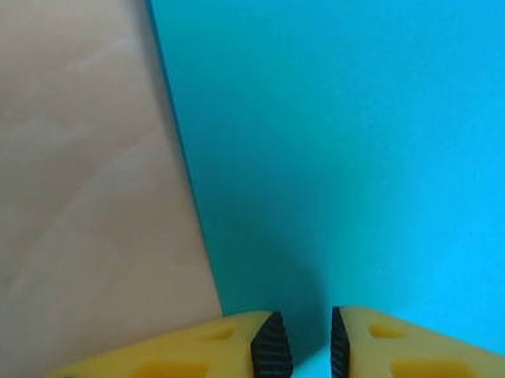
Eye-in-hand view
| left/right shift for the teal sheet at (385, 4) | Right: 1.5 centimeters |
| the teal sheet forward distance from tips along the gripper's axis | 2.2 centimeters |
